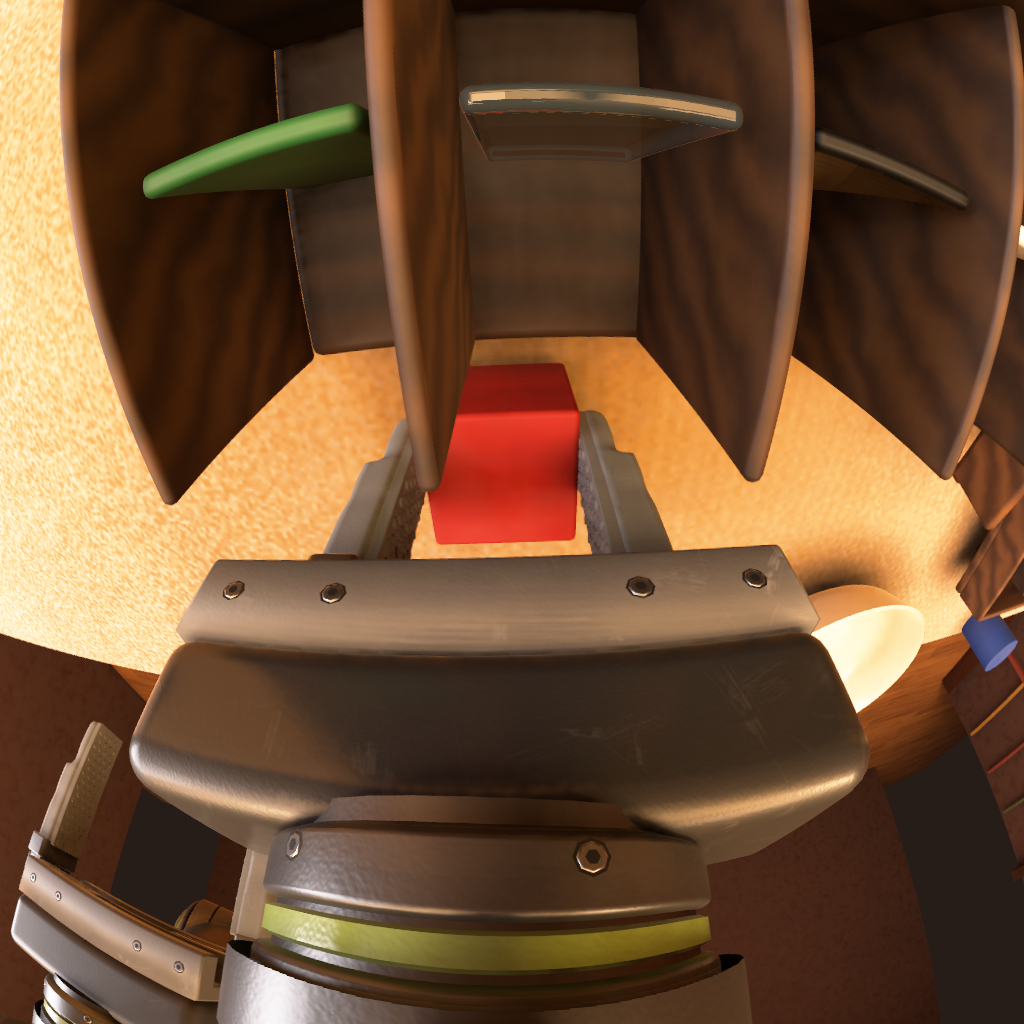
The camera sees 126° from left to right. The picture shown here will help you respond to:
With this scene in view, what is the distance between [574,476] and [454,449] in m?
0.039

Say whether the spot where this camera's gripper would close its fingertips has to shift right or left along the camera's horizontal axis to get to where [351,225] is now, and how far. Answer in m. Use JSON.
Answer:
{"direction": "left", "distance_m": 0.045}

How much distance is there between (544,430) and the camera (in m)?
0.138

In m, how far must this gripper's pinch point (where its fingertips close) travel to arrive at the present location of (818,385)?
0.153

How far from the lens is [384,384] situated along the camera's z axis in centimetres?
18.6

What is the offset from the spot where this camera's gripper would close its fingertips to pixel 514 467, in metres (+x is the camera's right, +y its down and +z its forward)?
(0.005, 0.012, -0.016)

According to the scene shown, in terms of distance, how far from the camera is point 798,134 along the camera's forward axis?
3.9 cm

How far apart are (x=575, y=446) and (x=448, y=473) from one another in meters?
0.041

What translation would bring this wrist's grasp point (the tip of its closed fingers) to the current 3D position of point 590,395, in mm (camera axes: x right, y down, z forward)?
(37, -23, 28)

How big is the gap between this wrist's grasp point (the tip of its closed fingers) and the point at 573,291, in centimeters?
5.6

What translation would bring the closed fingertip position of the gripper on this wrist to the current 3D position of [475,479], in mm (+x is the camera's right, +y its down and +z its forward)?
(-8, 15, -13)

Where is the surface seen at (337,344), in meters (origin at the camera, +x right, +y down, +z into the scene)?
(-0.058, -0.056, 0.140)

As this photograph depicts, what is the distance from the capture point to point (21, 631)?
0.341 metres

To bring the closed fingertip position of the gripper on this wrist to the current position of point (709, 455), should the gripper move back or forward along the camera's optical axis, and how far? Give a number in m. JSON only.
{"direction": "forward", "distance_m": 0.045}

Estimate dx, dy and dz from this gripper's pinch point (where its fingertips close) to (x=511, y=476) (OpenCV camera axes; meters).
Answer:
(0.004, 0.015, -0.014)

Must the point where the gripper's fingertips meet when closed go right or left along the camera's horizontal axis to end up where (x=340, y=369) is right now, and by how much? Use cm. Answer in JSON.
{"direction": "left", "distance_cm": 6.8}

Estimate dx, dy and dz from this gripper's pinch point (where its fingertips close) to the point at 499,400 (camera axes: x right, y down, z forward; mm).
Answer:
(0, -9, -18)

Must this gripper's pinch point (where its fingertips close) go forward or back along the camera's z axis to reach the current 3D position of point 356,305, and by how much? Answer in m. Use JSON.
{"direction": "back", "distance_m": 0.029}

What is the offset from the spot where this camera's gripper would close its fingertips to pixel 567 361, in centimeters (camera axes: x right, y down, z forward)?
(2.6, -3.5, 1.9)

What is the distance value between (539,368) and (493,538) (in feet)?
0.215
